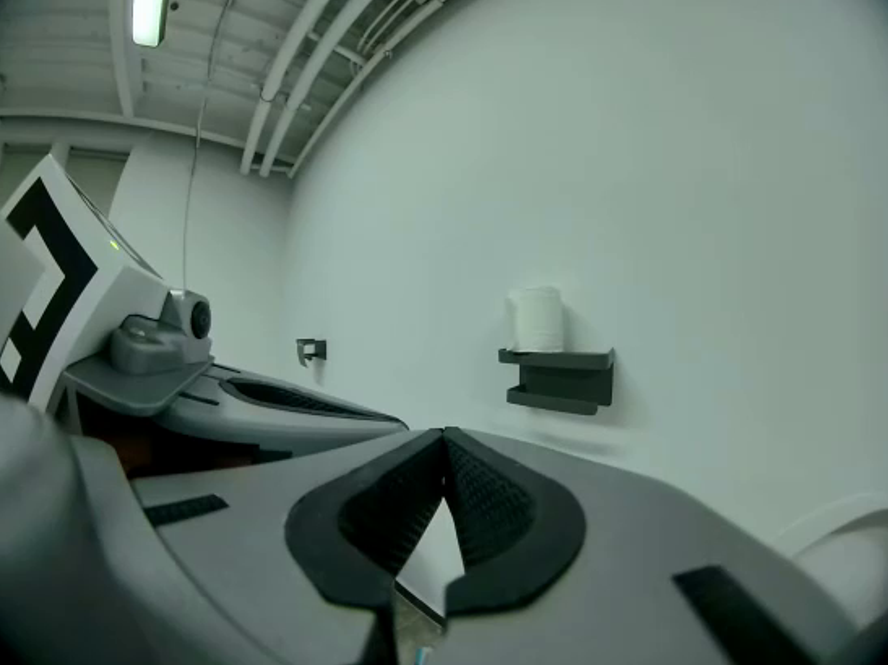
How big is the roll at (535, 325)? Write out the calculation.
Actual size ≈ 9.9 cm
Opposite edges: (535, 287), (535, 351)
Apparent size = 351 - 287 = 64 px
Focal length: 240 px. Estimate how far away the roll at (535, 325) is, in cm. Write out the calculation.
Depth = focal length · actual size / apparent size = 240 · 9.9 / 64 = 37.1 cm
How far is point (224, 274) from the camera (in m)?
1.608
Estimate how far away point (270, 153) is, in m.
1.574
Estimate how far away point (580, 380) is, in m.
0.382
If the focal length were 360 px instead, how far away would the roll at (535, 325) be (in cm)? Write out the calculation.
Depth = focal length · actual size / apparent size = 360 · 9.9 / 64 = 55.7 cm
